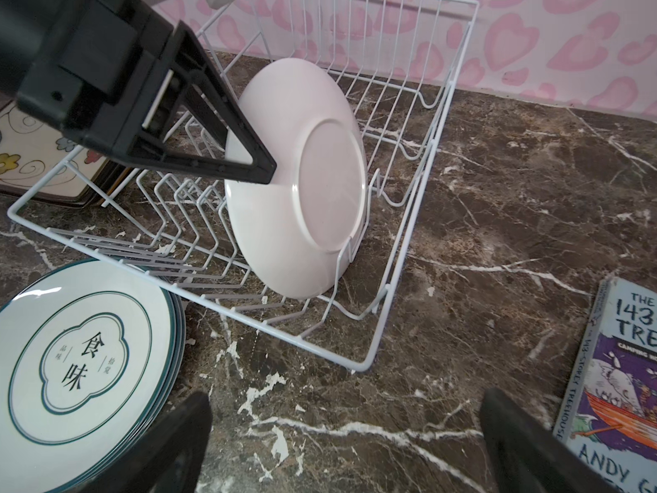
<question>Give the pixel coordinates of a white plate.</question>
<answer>column 292, row 178</answer>
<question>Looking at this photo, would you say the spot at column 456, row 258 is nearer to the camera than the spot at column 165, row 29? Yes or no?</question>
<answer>No</answer>
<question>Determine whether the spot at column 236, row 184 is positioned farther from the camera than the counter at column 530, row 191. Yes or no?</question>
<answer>No</answer>
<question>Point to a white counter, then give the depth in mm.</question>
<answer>White counter not found</answer>
